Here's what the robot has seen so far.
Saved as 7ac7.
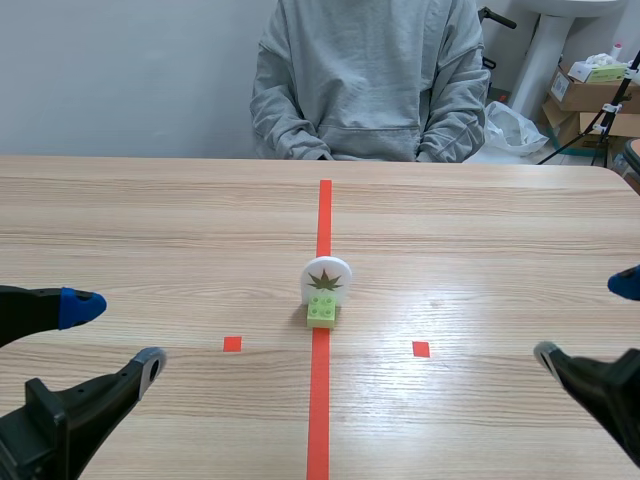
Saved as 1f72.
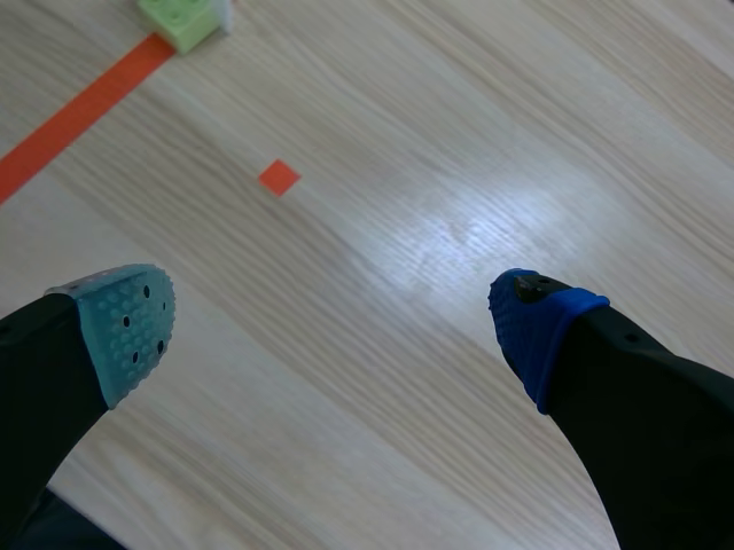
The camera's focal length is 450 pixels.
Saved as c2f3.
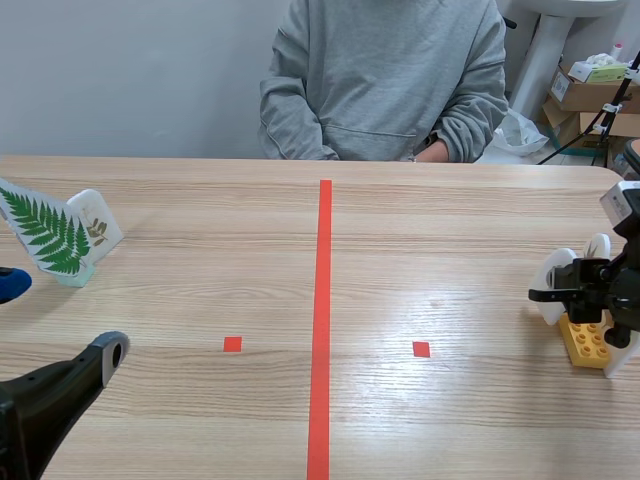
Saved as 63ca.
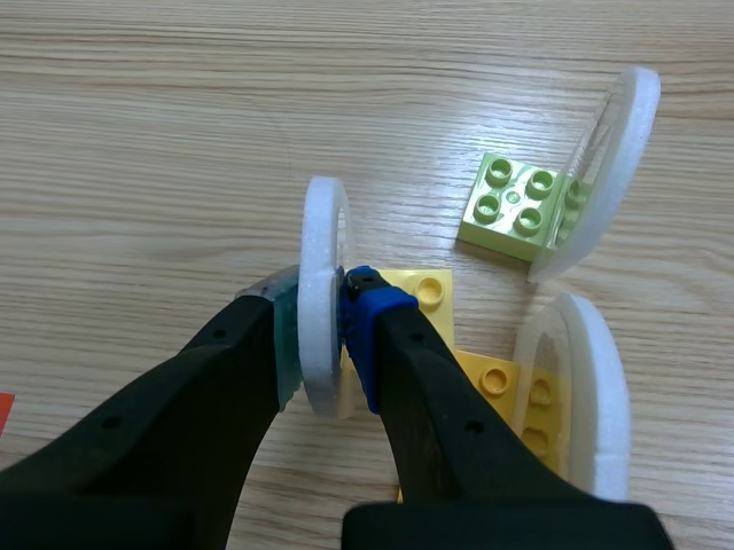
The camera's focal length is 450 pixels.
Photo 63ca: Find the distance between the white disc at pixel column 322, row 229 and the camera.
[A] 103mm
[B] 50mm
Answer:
A
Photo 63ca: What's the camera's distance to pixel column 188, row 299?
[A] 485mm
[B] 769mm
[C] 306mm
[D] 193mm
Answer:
D
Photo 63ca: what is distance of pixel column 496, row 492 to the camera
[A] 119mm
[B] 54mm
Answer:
B
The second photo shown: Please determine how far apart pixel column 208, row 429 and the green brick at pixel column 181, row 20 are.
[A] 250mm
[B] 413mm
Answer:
A
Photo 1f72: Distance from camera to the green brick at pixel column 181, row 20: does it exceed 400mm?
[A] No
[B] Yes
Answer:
A
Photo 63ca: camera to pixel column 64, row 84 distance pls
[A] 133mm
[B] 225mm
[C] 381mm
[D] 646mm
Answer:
B
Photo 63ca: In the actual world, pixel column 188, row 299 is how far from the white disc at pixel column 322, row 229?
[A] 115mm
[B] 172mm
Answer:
A
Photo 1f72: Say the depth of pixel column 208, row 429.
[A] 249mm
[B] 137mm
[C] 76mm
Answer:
A
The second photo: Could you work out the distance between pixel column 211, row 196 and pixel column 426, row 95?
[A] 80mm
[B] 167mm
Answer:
B
